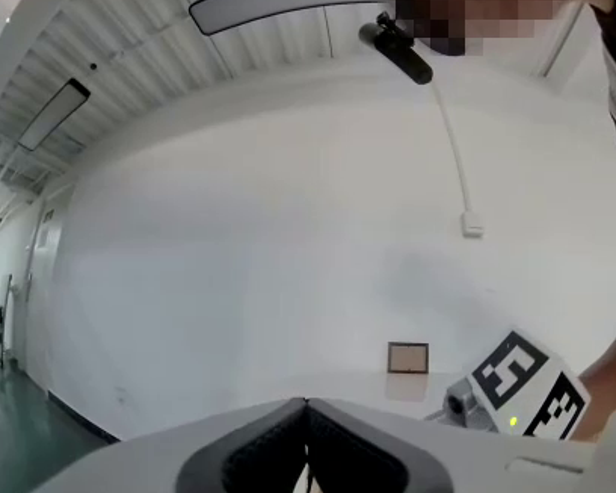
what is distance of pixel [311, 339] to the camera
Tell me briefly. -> 87.2 centimeters.
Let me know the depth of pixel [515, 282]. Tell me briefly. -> About 77.3 centimeters.
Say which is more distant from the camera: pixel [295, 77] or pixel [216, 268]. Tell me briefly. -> Pixel [295, 77] is deeper.
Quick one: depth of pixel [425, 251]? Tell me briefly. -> 89.9 centimeters from the camera.
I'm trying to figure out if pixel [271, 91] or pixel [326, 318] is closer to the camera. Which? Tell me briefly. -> The closer one is pixel [326, 318].
